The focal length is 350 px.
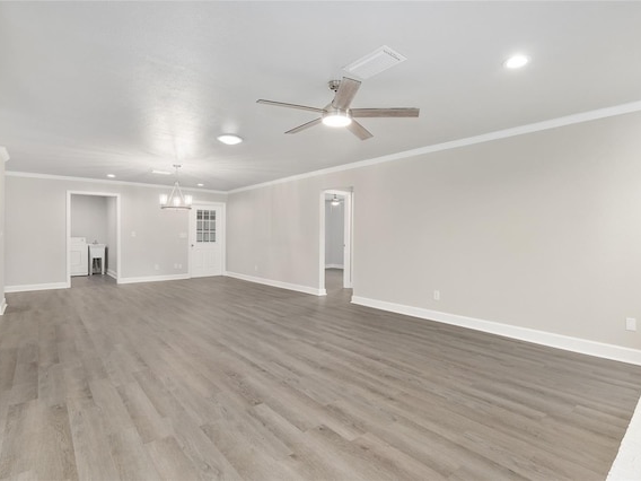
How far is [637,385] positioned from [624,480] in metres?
1.59

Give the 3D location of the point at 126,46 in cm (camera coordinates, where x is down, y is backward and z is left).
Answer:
(-134, -242, 134)

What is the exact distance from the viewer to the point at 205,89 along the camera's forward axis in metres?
3.11

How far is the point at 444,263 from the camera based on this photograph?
5018 mm

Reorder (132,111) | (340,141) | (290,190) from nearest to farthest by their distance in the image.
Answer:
(132,111), (340,141), (290,190)

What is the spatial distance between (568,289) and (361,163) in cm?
368

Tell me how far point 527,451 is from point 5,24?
413cm

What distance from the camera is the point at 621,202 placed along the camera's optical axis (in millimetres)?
3517

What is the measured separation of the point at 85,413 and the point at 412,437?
7.48ft

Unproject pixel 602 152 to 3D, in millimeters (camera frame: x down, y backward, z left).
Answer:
(-932, -3624, -3005)

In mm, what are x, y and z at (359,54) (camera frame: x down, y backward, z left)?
(-1333, -2477, -282)

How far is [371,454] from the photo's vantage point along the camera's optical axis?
2.04 meters

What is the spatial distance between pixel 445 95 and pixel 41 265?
886 cm

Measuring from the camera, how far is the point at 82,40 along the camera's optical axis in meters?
2.35

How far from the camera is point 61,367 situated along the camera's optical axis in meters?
3.36

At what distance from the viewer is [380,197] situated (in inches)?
234

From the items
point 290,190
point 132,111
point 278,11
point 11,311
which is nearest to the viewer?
point 278,11

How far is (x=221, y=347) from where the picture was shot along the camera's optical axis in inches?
156

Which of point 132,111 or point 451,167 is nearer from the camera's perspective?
point 132,111

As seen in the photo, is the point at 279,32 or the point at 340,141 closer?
the point at 279,32

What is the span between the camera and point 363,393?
2.82 metres

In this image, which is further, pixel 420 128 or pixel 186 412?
pixel 420 128

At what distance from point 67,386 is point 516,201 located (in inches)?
199
